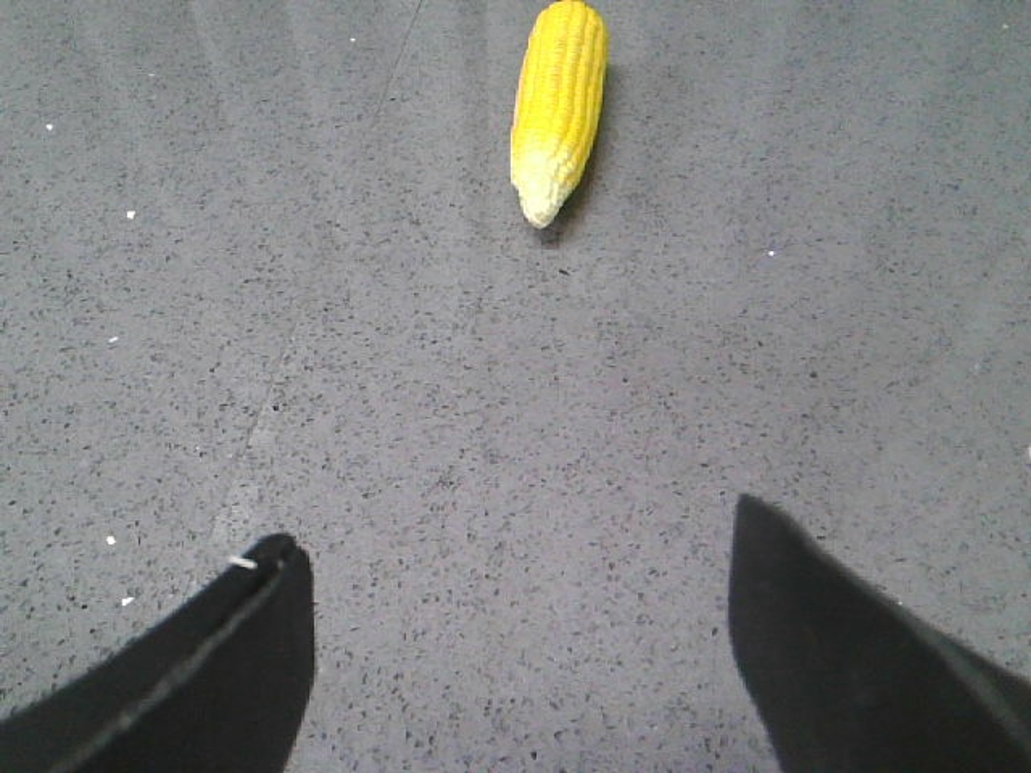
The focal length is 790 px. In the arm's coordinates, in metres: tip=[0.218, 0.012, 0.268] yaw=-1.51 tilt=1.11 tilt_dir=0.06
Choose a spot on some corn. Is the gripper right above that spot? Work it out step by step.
Corn: at (567, 49)
Going straight down, the gripper lands: below the image
Gap right in the image ≈ 0.029 m
Gap up in the image ≈ 0.377 m
Image right, in the arm's axes = (cos(yaw), sin(yaw)) = (cos(-1.51), sin(-1.51)) = (0.061, -0.998)
Image up, in the arm's axes = (-sin(yaw), cos(yaw)) = (0.998, 0.061)
Move = gap right × image right + gap up × image up = 0.029 × (0.061, -0.998) + 0.377 × (0.998, 0.061) = (0.378, -0.006) m
Target = tip + move = (0.218, 0.012) + (0.378, -0.006) = (0.596, 0.006) m
Length of the move = √(0.378² + (-0.006)²) = 0.378 m
Lined up (within 0.02 m)? 0.378 ≥ 0.02, so no
